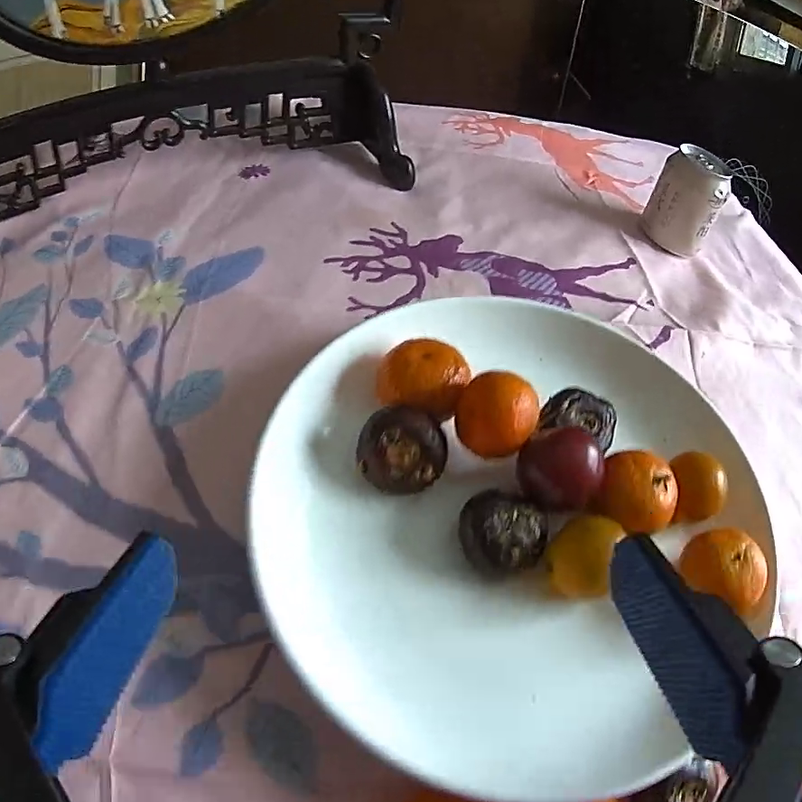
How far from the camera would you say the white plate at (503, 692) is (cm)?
It's roughly 19.4 centimetres from the lens.
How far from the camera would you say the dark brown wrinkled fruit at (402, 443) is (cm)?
It's roughly 23.3 centimetres from the lens.
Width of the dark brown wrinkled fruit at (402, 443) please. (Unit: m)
Somewhere near 0.039 metres.
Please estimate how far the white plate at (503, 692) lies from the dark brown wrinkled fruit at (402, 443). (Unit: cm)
roughly 11.3 centimetres
